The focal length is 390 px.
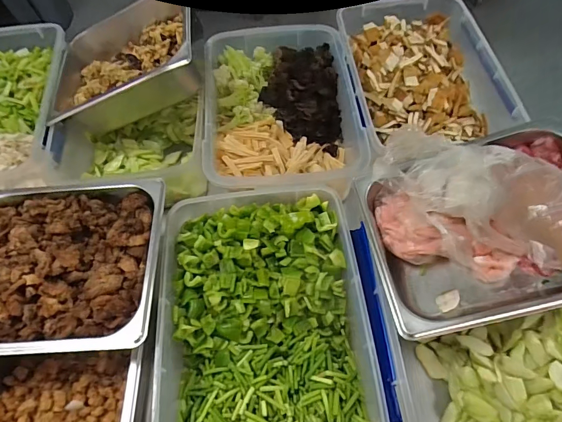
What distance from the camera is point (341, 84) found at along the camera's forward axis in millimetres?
781

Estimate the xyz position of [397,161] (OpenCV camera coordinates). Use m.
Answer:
(0.174, -0.074, 0.588)

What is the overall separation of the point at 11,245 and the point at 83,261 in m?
0.096

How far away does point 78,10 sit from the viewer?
2.274m

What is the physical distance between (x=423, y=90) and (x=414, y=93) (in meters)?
0.020

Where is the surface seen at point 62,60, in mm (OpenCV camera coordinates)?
(-481, -331, 861)

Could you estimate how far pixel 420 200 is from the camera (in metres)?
0.585

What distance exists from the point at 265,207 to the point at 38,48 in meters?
0.714

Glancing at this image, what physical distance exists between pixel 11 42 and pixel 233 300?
843 mm

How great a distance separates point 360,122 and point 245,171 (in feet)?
0.722

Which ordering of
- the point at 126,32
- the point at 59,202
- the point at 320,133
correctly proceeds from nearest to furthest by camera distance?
the point at 59,202, the point at 320,133, the point at 126,32

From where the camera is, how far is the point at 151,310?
0.515 meters

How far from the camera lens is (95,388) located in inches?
22.77

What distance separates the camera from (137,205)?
0.609 meters

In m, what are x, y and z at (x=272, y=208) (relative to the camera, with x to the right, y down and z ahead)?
(-0.014, -0.004, 0.625)

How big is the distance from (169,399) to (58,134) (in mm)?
539

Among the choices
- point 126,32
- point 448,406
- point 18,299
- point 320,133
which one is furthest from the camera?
point 126,32

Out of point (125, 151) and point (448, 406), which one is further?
point (125, 151)

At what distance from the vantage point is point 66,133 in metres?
0.772

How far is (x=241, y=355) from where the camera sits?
560mm

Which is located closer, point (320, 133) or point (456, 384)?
point (456, 384)

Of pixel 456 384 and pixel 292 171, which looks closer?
pixel 456 384

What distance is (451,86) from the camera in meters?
0.810
